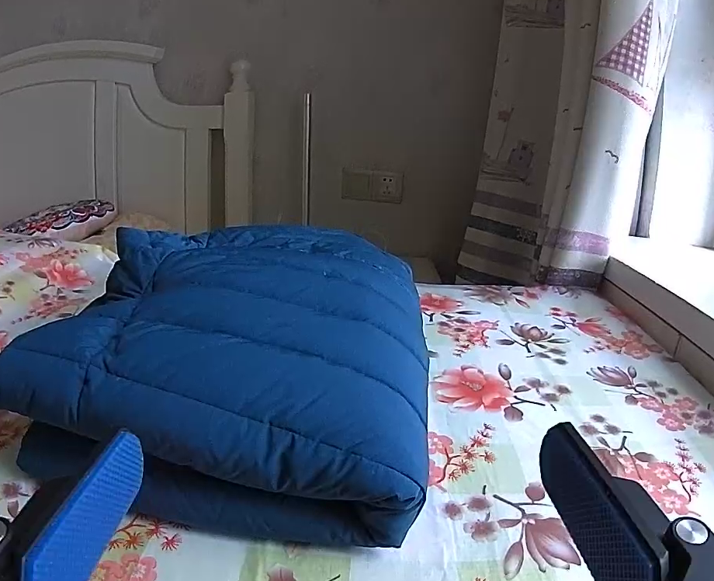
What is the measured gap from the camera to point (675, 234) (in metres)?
0.889

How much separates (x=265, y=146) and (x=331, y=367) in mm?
1236

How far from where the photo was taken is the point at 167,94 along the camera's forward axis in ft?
4.351

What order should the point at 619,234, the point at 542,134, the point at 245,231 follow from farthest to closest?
1. the point at 542,134
2. the point at 619,234
3. the point at 245,231

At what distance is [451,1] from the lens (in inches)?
48.38

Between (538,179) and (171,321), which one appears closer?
(171,321)

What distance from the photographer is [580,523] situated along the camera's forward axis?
0.086 m

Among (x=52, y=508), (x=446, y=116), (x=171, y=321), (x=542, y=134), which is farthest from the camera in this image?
(x=446, y=116)

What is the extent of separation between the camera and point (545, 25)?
0.932 meters

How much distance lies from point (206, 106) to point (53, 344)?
1247 millimetres

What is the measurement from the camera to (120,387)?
0.230 metres

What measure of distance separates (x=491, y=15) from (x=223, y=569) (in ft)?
4.873

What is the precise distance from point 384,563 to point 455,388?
0.219 meters

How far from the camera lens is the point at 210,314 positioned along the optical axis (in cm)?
28.9

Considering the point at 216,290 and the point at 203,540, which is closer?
the point at 203,540

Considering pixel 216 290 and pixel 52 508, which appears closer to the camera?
pixel 52 508

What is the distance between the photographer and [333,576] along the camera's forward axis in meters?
0.236

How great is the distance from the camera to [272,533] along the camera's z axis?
9.87 inches

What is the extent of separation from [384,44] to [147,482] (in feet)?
4.417

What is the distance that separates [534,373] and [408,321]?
0.195 m

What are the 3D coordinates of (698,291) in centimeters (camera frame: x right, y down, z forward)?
(47.7, -0.2, 54.6)

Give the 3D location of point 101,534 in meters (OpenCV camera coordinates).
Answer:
(-0.053, 0.051, 0.081)

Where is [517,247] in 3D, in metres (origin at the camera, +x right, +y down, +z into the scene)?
(0.372, -0.101, 1.070)
